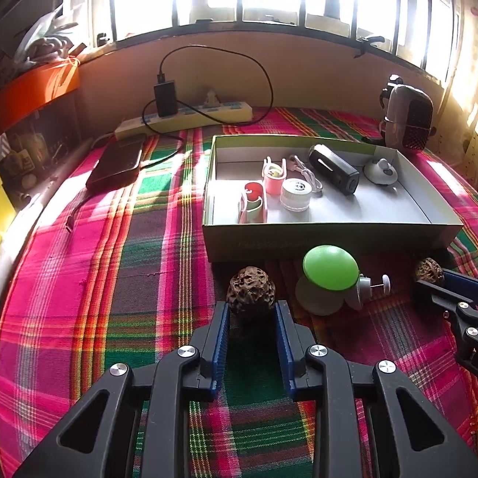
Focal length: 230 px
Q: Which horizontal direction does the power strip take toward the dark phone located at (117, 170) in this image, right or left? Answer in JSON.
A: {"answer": "left"}
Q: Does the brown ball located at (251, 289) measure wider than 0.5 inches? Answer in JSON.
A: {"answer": true}
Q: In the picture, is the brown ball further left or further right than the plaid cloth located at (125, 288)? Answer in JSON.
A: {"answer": "right"}
